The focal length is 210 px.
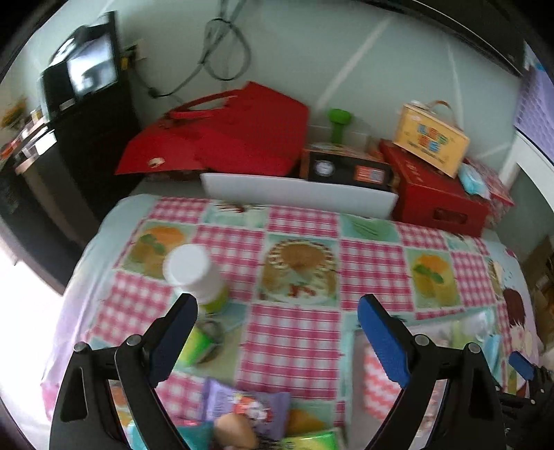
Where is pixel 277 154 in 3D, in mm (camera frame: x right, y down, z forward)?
(2, -152, 364)

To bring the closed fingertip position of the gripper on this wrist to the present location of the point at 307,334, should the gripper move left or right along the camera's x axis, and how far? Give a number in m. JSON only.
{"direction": "right", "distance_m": 0.040}

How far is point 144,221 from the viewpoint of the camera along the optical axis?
0.362 meters

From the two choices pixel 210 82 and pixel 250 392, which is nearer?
pixel 250 392

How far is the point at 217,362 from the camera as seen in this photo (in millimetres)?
224

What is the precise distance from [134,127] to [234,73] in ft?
1.174

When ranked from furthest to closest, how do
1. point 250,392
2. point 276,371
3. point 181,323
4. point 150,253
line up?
1. point 150,253
2. point 276,371
3. point 250,392
4. point 181,323

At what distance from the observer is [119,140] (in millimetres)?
463

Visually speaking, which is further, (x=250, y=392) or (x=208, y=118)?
(x=208, y=118)

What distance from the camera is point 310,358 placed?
228 mm

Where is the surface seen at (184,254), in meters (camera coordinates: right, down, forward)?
(-0.094, 0.018, 0.206)

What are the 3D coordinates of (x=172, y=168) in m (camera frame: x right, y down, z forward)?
(-0.237, -0.160, 0.428)

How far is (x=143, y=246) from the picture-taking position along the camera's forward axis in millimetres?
324

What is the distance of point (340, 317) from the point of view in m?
0.261

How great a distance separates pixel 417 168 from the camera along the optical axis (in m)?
0.438

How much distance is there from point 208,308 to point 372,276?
23.8cm

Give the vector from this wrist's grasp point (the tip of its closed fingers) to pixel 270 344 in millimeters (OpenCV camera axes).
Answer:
(-6, 97, 111)

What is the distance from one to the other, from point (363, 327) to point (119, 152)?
71.2cm

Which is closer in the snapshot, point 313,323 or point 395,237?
point 313,323

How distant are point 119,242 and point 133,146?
12.46 inches

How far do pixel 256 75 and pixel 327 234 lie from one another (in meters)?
0.494

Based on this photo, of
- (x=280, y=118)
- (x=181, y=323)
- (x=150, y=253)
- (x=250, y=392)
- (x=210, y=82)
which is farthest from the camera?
(x=210, y=82)

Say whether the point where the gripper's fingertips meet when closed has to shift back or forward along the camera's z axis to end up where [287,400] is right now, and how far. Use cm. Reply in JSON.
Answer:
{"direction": "forward", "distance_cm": 4.7}

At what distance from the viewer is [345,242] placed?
0.335 meters

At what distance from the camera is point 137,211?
38.1 centimetres

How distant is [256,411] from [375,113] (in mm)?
719

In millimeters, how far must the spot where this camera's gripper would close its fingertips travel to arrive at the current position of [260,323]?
151
